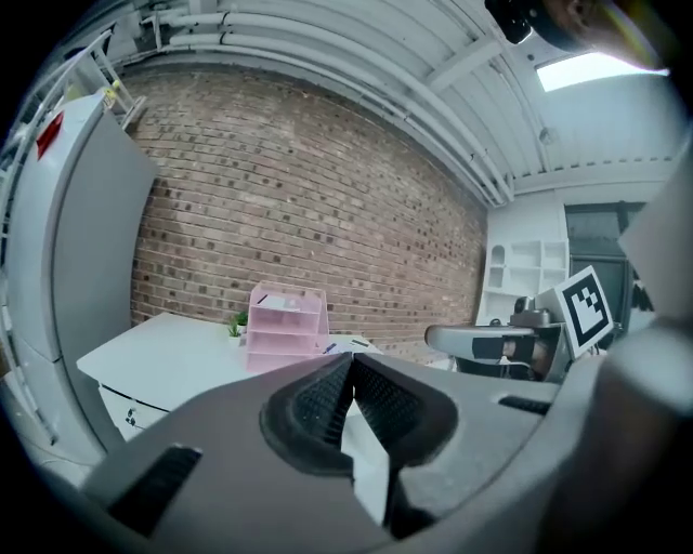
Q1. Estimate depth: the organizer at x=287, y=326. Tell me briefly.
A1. The depth is 0.506 metres.

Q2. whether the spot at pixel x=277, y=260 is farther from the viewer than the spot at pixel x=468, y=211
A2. No

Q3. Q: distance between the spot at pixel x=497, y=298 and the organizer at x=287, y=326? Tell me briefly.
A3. 2.370 metres or so.

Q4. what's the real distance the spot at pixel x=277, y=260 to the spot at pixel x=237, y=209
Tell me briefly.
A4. Straight line: 0.342 metres.

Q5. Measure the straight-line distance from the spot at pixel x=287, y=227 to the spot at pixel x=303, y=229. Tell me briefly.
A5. I'd say 0.090 metres.

